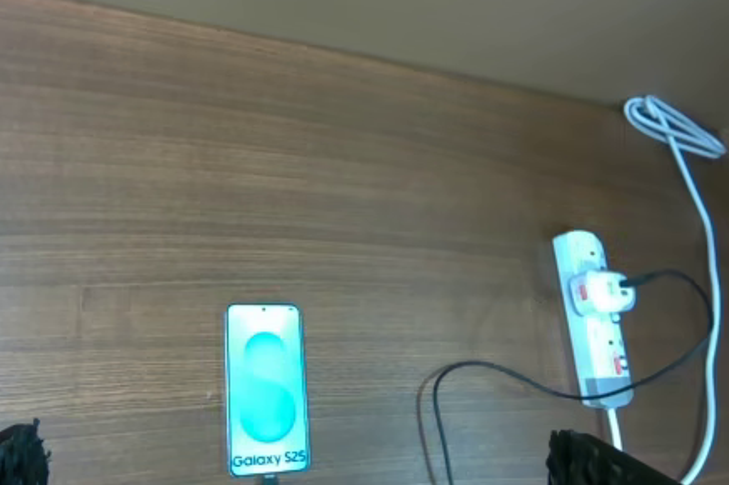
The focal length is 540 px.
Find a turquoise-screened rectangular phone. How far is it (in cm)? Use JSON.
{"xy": [267, 425], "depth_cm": 46.3}
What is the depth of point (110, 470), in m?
0.415
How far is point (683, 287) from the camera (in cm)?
73.6
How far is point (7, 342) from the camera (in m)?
0.414
